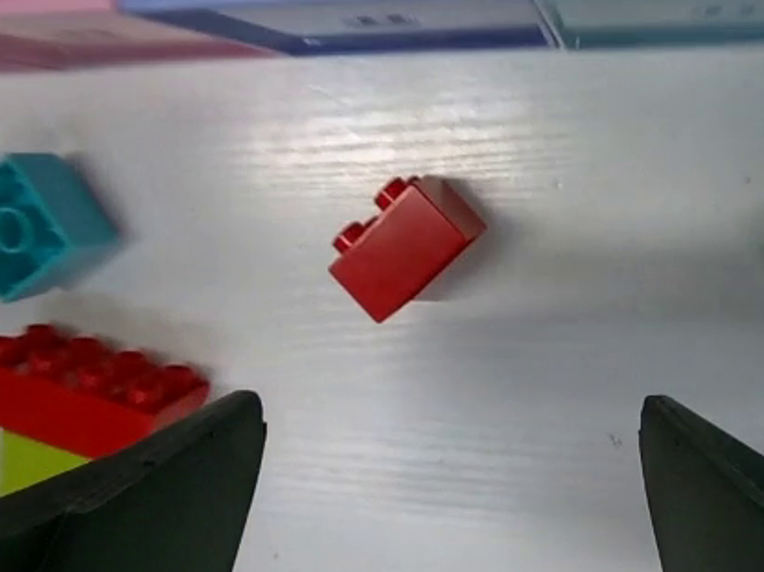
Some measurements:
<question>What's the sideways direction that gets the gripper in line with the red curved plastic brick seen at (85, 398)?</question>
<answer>left</answer>
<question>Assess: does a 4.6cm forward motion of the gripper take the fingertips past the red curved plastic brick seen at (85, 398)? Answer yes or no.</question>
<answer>yes</answer>
